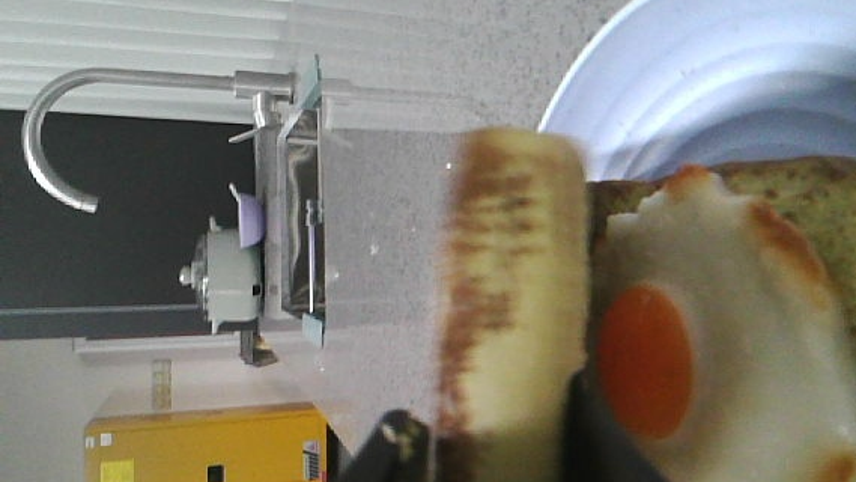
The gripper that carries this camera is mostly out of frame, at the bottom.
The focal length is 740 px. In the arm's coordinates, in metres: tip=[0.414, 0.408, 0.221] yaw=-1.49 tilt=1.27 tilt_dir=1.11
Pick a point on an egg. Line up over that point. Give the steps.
Egg: pixel (709, 369)
Going straight down, the gripper lands at: (810, 445)
Gap right in the image ≈ -0.024 m
Gap up in the image ≈ 0.014 m
Image right, in the arm's axes = (cos(yaw), sin(yaw)) = (cos(-1.49), sin(-1.49)) = (0.081, -0.997)
Image up, in the arm's axes = (-sin(yaw), cos(yaw)) = (0.997, 0.081)
Move = gap right · image right + gap up · image up = -0.024 · (0.081, -0.997) + 0.014 · (0.997, 0.081) = (0.012, 0.025) m
New position = tip + move = (0.414, 0.408) + (0.012, 0.025) = (0.426, 0.433) m
Distance to move = √(0.012² + 0.025²) = 0.028 m
Lined up before moving (within 0.02 m)? 0.028 ≥ 0.02, so no
